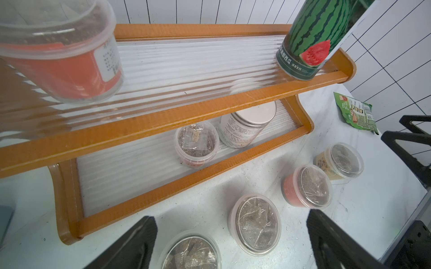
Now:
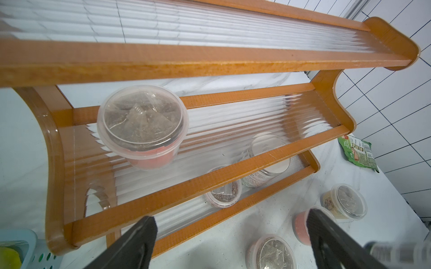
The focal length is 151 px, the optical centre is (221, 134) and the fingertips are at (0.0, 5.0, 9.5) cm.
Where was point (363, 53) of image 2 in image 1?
out of view
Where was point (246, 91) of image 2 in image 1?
[221, 25]
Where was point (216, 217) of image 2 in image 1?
[193, 178]
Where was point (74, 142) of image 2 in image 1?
out of view
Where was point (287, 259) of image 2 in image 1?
[271, 218]
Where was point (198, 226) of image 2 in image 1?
[171, 187]
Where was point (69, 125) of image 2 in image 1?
out of view
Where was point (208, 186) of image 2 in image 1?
[159, 124]
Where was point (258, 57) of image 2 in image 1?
out of view
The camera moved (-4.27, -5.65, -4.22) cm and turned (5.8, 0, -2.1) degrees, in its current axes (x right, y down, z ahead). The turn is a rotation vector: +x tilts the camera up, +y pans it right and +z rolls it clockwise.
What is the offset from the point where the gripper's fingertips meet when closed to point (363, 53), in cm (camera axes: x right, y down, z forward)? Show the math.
Same point in image 1: out of view, so can't triangulate
Depth ~ 18.2 cm
Right of the camera ~ 17.2 cm
Down from the camera ~ -9.2 cm
Offset = (right, down, depth) - fingertips = (17.2, -9.2, 18.2) - (0.0, 5.0, 9.5) = (17.2, -14.2, 8.7) cm
If I closed now, would that point be between the fingertips? no
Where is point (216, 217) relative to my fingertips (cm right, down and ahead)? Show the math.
Same point in image 1: (193, 178)
Lens distortion: small
Corrected for the turn = (193, 178) rotated by (-5.8, 0, 2.1) degrees = (190, 194)
Disparity in x = 190 - 216 = -26 px
Pixels from centre = 190 - 221 = -31 px
Depth = (focal length * move right - pixels from centre * move ahead) / disparity = (151 * (-4.27) - (-31) * (-4.22)) / (-26) = (-644.77 - 130.82) / (-26) = -775.59 / (-26) = 29.8 cm
Right of the camera ~ -1.0 cm
Down from the camera ~ 15.3 cm
Offset = (right, down, depth) - fingertips = (-1.0, 15.3, 29.8) - (0.0, 5.0, 9.5) = (-1.0, 10.3, 20.3) cm
If I closed now, would that point be between the fingertips? no
